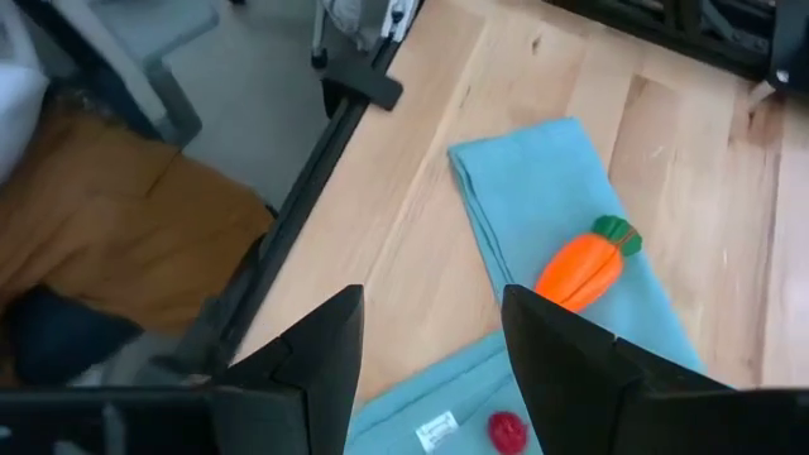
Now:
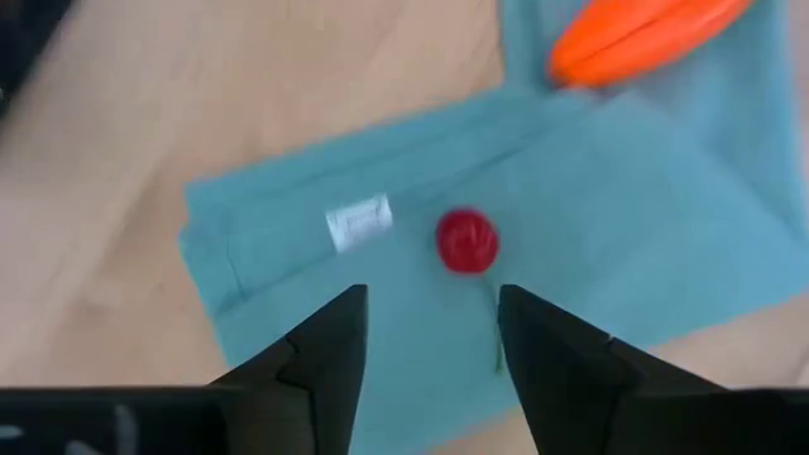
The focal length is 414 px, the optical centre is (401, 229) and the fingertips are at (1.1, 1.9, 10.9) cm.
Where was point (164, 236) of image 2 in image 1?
out of view
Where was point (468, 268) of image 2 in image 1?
[512, 450]
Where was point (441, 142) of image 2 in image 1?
[476, 367]
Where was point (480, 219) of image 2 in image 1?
[514, 417]
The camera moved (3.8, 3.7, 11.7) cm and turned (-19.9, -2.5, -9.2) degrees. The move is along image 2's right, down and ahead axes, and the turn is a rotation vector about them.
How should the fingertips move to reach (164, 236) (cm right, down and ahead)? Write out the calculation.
In image 1: out of view, so can't triangulate
Depth ≈ 16.1 cm
Right of the camera = (x - centre x) × depth / focal length = (164 - 401) × 16.1 / 414 = -9.2 cm
Down from the camera = (y - centre y) × depth / focal length = (236 - 229) × 16.1 / 414 = 0.3 cm
From the fingertips = (right, down, depth) - fingertips = (-9.2, 0.3, 16.1) - (1.1, 1.9, 10.9) = (-10.3, -1.6, 5.2) cm
Would the fingertips close on that exact spot? no
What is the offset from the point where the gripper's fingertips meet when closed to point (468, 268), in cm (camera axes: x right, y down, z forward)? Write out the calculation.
In image 1: (512, 450)
Lens distortion: small, but there's too little parallax to triangulate reliably
Depth ≈ 15.4 cm
Right of the camera = (x - centre x) × depth / focal length = (468 - 401) × 15.4 / 414 = 2.5 cm
Down from the camera = (y - centre y) × depth / focal length = (268 - 229) × 15.4 / 414 = 1.5 cm
From the fingertips = (right, down, depth) - fingertips = (2.5, 1.5, 15.4) - (1.1, 1.9, 10.9) = (1.4, -0.4, 4.5) cm
Would the fingertips close on that exact spot? no
